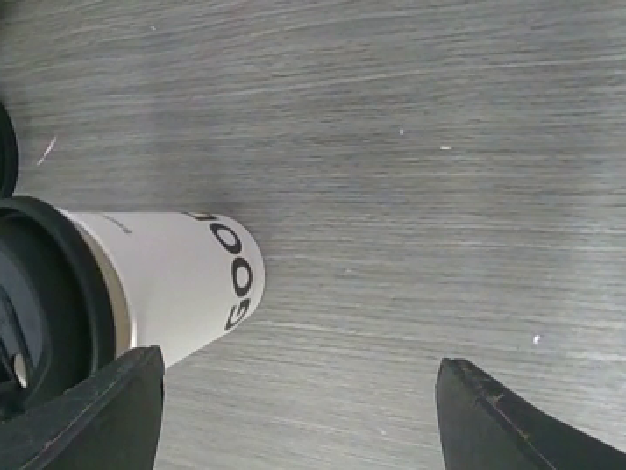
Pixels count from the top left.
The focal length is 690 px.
Input: For the black lid at (23, 304), what's the left/right correction for the gripper, in centimeters?
Output: left by 9.7
Input: Along the gripper's pointing direction, how far is the fingertip plane from the black lid at (23, 304), in centimeters? Number only.
Output: 6.6
